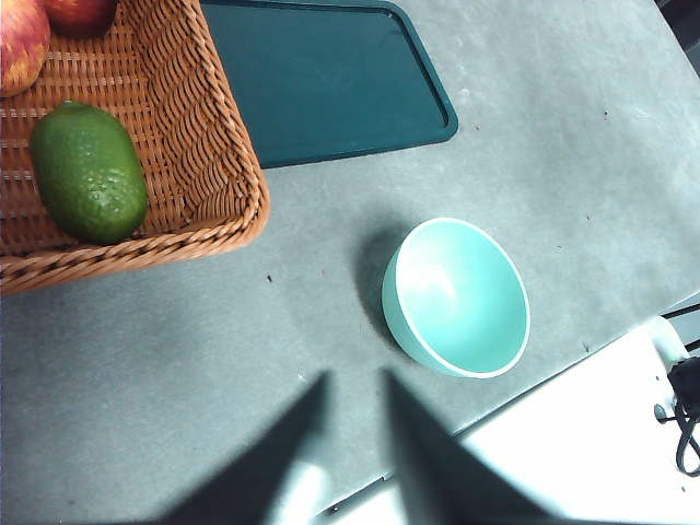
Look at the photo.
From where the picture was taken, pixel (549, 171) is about 56.2 cm away.
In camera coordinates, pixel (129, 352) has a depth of 28.8 cm.
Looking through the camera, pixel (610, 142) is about 65.0 cm away.
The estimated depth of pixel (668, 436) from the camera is 49.2 cm.
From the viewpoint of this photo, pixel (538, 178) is 54.7 cm away.
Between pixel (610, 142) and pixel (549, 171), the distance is 15.3 cm.
